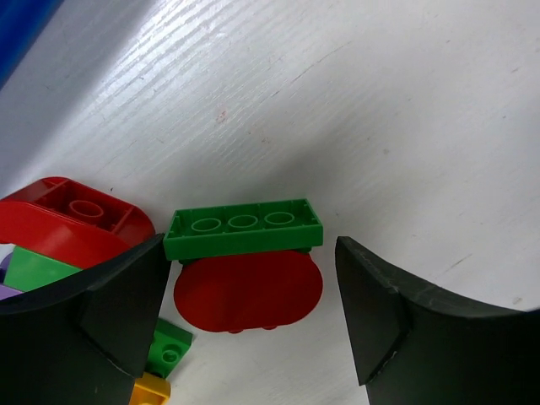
From the camera's perspective, should a hand pushing the green rectangular brick at (32, 270) sideways toward the gripper start on its left or right side? -> left
From the camera's view, which way should the gripper move to get away from the green rectangular brick at (32, 270): left or right? -> right
